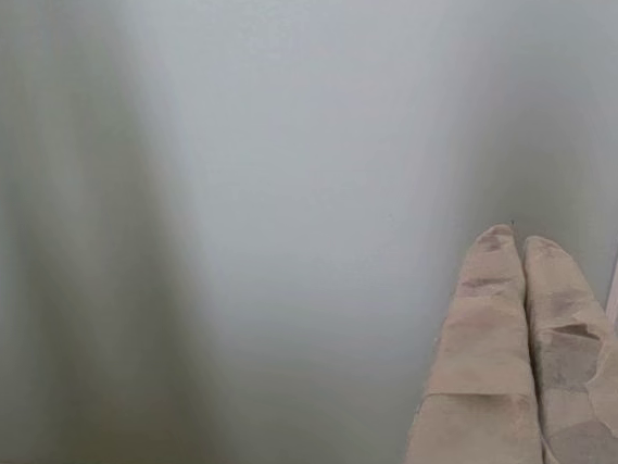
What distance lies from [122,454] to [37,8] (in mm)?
499

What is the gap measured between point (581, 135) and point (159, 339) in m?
0.462

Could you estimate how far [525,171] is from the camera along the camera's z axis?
0.555 meters

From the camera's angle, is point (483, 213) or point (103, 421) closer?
point (483, 213)

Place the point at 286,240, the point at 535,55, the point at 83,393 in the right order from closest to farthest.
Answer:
the point at 535,55 → the point at 286,240 → the point at 83,393

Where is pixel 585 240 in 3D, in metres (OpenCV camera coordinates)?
(0.234, 0.006, 0.570)

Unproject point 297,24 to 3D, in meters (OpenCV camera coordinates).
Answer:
(-0.008, -0.155, 0.550)

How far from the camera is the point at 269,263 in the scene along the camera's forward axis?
2.179ft

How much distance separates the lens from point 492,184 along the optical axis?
568mm

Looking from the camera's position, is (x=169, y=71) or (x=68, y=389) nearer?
(x=169, y=71)

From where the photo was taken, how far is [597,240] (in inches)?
22.37

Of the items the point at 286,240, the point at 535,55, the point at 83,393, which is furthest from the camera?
the point at 83,393

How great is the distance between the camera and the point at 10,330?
78.9cm

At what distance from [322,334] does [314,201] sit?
145 millimetres

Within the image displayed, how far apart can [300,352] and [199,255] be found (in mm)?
136

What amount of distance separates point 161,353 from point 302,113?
0.316 m

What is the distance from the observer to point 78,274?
726 mm

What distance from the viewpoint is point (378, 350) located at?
0.683 m

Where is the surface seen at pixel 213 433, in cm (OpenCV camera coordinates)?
(-10.7, 22.5, 79.7)

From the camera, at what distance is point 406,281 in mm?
636

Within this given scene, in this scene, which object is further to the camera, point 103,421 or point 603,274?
point 103,421

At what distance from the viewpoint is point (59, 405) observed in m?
0.830

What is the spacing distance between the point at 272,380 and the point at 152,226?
0.646 ft
